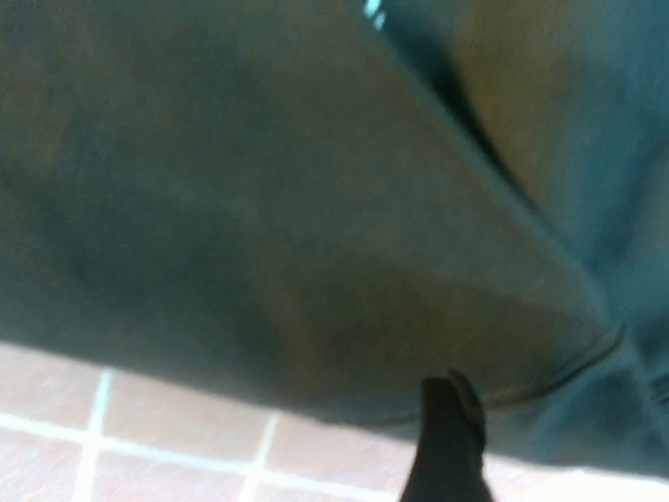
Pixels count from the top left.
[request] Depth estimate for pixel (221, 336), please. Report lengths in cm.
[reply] 16.6 cm.
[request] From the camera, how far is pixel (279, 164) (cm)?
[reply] 15.0 cm.
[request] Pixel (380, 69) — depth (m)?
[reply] 0.143 m.
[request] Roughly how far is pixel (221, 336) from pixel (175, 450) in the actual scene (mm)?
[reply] 43 mm.
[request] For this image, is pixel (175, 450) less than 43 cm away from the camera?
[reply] Yes.
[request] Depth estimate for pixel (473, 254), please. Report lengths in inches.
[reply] 6.2 in.
